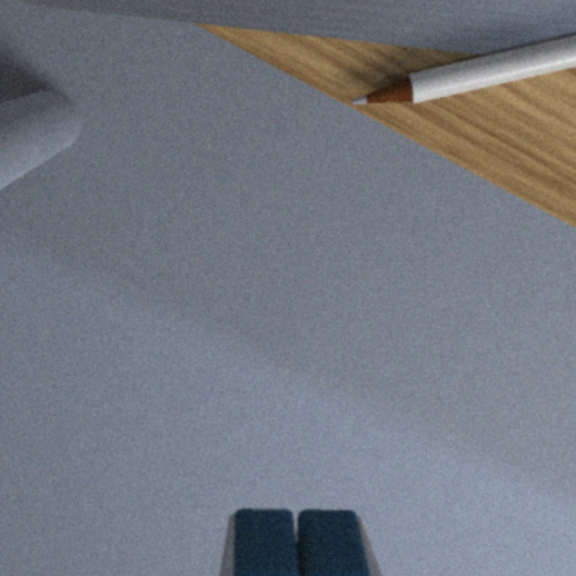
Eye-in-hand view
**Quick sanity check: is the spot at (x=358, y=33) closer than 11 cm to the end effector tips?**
no

